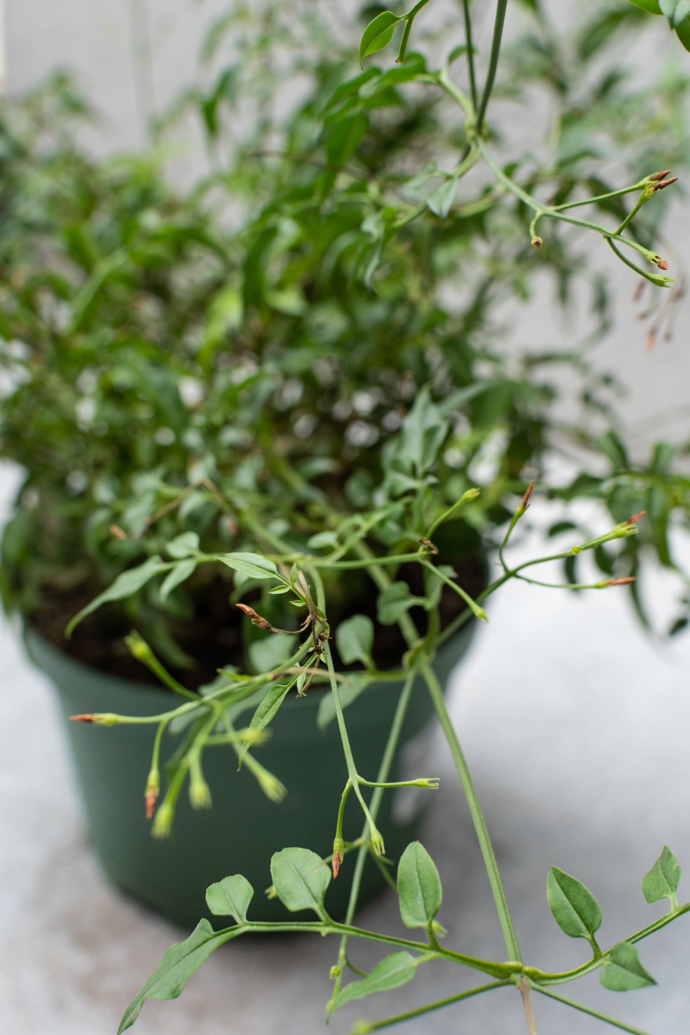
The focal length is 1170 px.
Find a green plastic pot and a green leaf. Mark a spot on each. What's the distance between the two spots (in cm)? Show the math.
Green plastic pot: pixel (237, 792), depth ≈ 41.0 cm
Green leaf: pixel (122, 587), depth ≈ 31.4 cm
Gap in the image plane ≈ 8.1 cm
Depth gap = 41.0 - 31.4 = 9.6 cm
Straight-line distance = √(gap in the image plane² + depth gap²) = √(8.1² + 9.6²) = 12.6 cm
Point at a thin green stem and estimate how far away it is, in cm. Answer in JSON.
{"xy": [374, 813], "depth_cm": 32.6}
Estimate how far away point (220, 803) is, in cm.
41.3
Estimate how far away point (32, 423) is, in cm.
42.8
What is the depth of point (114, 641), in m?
0.46
